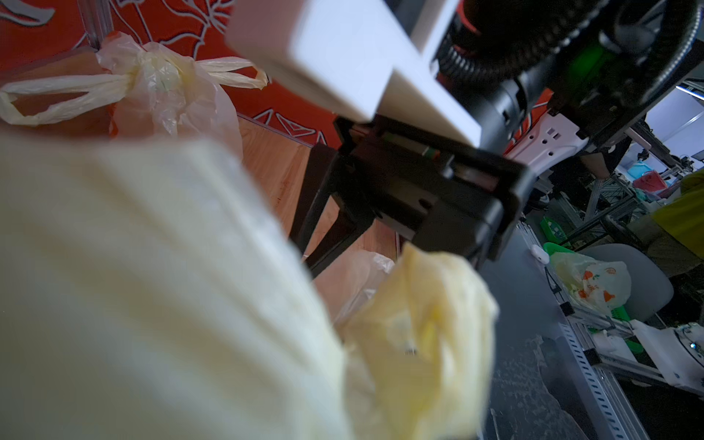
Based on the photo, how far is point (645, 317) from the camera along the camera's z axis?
86.1cm

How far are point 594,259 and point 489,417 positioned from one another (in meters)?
0.927

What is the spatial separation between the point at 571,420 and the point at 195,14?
1042mm

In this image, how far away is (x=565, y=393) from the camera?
1.557ft

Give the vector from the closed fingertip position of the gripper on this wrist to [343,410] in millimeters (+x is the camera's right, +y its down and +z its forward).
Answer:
(-3, -2, -31)

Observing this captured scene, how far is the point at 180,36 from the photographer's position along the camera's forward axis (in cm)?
54.7

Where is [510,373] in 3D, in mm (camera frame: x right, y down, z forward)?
(281, 275, 451)

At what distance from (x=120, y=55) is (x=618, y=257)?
1485 millimetres

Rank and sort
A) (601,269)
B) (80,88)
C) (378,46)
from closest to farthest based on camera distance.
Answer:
(378,46), (80,88), (601,269)

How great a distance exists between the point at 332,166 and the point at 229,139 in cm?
28.4

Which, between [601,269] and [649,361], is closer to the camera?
[649,361]

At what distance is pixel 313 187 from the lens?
0.453ft

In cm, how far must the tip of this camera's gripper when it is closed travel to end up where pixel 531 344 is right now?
60.0

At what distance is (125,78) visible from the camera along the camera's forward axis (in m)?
0.282

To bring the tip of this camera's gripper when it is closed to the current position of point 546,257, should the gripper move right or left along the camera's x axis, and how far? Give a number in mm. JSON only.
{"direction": "right", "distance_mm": 591}

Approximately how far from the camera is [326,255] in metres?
0.160

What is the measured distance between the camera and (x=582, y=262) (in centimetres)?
94.3

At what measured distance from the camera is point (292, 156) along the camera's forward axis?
1.867 ft

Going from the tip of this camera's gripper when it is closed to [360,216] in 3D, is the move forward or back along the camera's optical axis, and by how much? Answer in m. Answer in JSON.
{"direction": "forward", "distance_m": 0.066}

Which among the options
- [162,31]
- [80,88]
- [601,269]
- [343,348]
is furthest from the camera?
[601,269]

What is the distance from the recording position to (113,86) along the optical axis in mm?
275

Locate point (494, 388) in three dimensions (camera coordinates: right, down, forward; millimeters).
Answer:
(235, 280, 419)

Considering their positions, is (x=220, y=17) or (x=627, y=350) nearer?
(x=220, y=17)

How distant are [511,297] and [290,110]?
0.700 m

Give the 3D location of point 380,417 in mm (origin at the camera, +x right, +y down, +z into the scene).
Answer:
(6, 49, 63)

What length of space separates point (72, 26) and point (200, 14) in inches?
9.54

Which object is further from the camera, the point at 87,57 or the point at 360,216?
the point at 87,57
